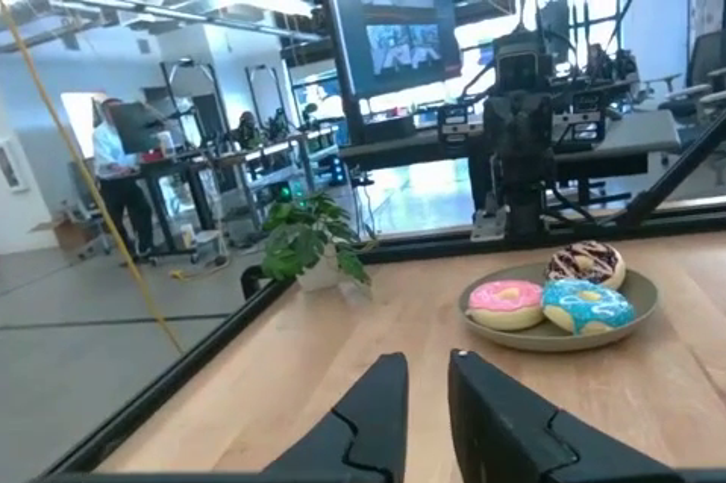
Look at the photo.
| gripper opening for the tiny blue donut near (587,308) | 7.8 cm. |
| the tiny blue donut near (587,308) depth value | 44.7 cm. |
